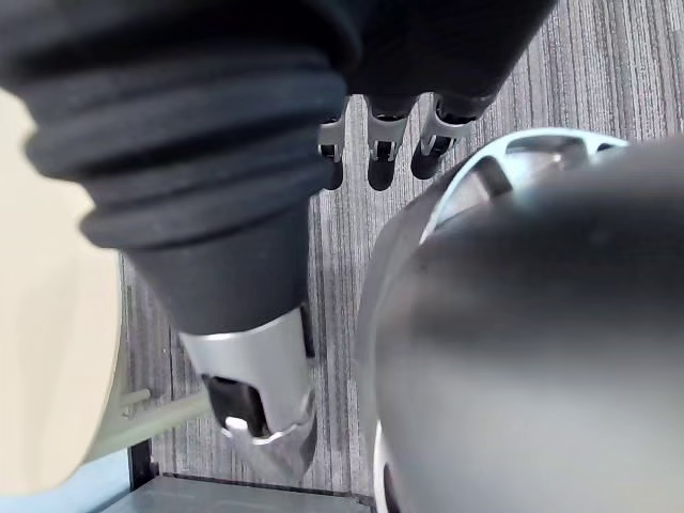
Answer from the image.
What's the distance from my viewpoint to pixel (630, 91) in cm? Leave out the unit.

49

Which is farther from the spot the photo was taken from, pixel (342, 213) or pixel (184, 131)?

pixel (342, 213)

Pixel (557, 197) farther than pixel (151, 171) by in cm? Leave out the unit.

4

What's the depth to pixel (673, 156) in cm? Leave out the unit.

7

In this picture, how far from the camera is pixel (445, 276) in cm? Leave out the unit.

9

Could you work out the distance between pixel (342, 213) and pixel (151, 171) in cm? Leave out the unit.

60

